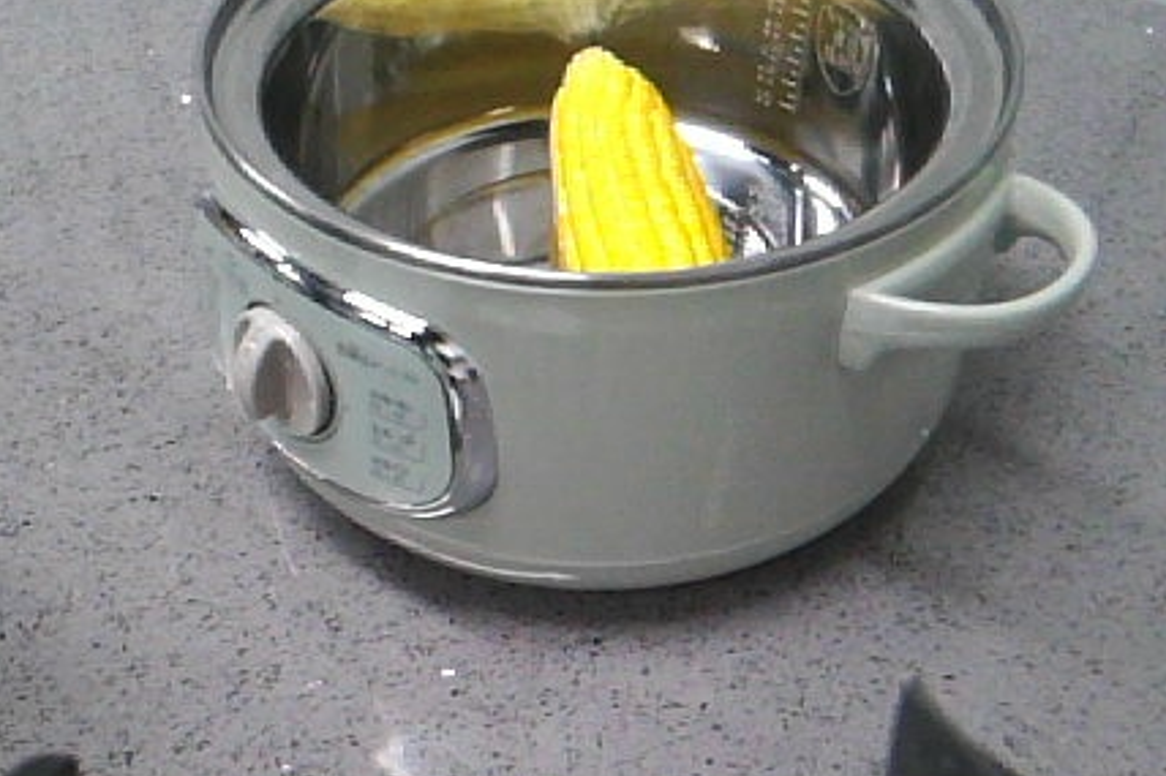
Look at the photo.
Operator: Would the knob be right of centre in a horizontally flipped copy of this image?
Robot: yes
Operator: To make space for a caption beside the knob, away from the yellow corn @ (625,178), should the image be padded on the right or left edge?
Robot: left
